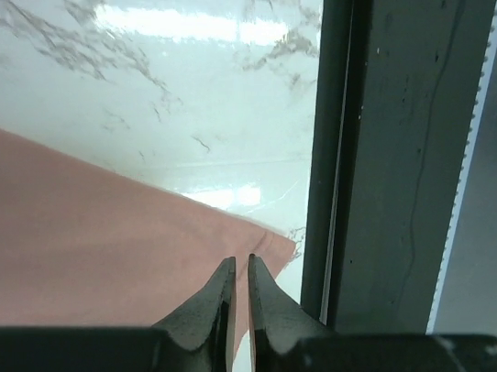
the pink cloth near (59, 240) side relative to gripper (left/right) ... left
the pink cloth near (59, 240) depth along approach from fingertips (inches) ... 1.5
